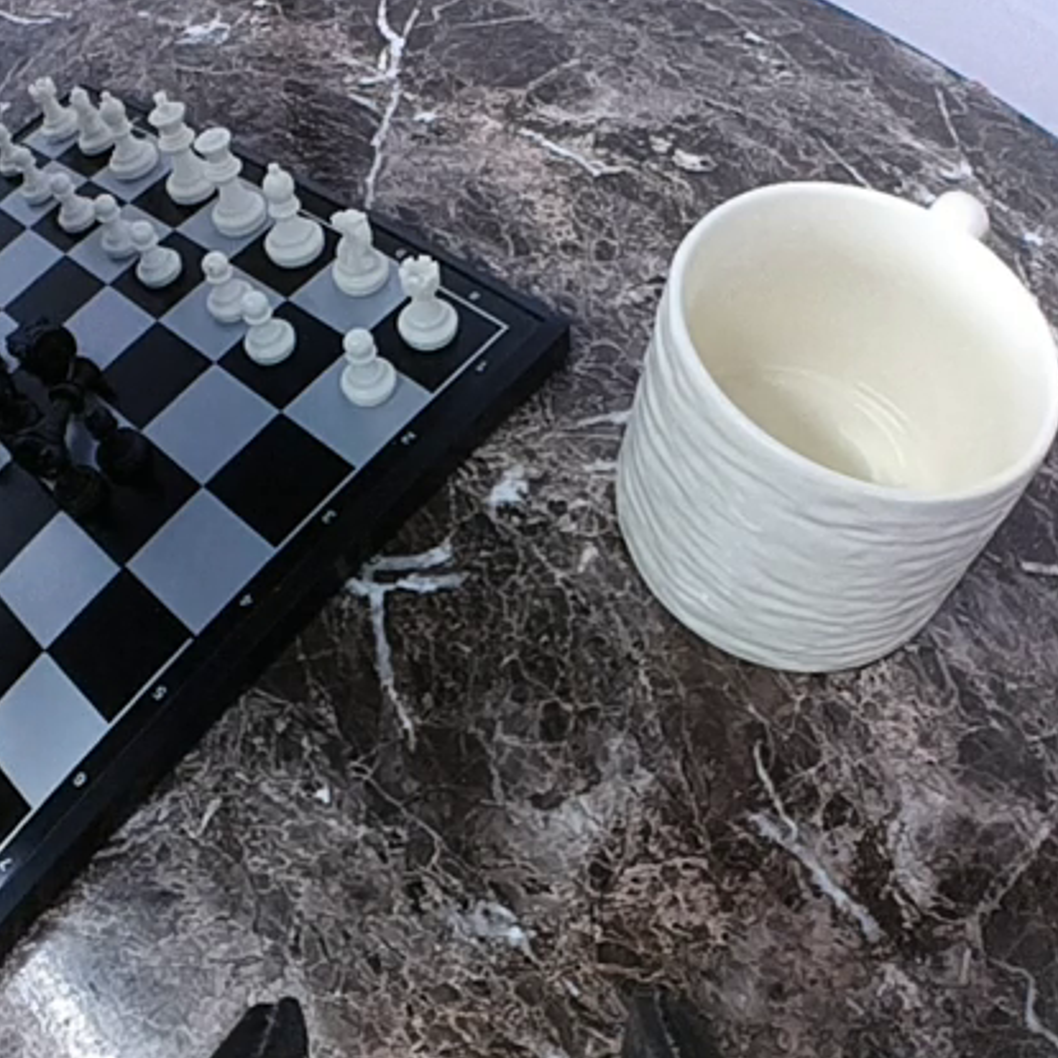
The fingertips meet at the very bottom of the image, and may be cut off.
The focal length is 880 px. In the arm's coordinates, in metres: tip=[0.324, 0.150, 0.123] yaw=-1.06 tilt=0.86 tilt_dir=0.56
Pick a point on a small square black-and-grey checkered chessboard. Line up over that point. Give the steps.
Small square black-and-grey checkered chessboard: pixel (21, 660)
Spot straight below the gripper: (492, 1002)
Error right in the image ~ -0.130 m
Error up in the image ~ 0.084 m
Image right, in the arm's axes = (cos(yaw), sin(yaw)) = (cos(-1.06), sin(-1.06)) = (0.489, -0.872)
Image up, in the arm's axes = (-sin(yaw), cos(yaw)) = (0.872, 0.489)
Move = error right * image right + error up * image up = -0.130 * (0.489, -0.872) + 0.084 * (0.872, 0.489) = (0.010, 0.154) m
New position = tip + move = (0.324, 0.150) + (0.010, 0.154) = (0.334, 0.304) m
Length of the move = sqrt(0.010**2 + 0.154**2) = 0.154 m
Lined up already (within 0.02 m)? 0.154 >= 0.02, so no
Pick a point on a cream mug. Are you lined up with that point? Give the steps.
Cream mug: pixel (847, 417)
Spot straight below the gripper: (492, 1002)
Error right in the image ~ 0.101 m
Error up in the image ~ 0.146 m
Image right, in the arm's axes = (cos(yaw), sin(yaw)) = (cos(-1.06), sin(-1.06)) = (0.489, -0.872)
Image up, in the arm's axes = (-sin(yaw), cos(yaw)) = (0.872, 0.489)
Move = error right * image right + error up * image up = 0.101 * (0.489, -0.872) + 0.146 * (0.872, 0.489) = (0.177, -0.017) m
New position = tip + move = (0.324, 0.150) + (0.177, -0.017) = (0.501, 0.133) m
Length of the move = sqrt(0.177**2 + (-0.017)**2) = 0.178 m
Lined up (within 0.02 m)? 0.178 >= 0.02, so no
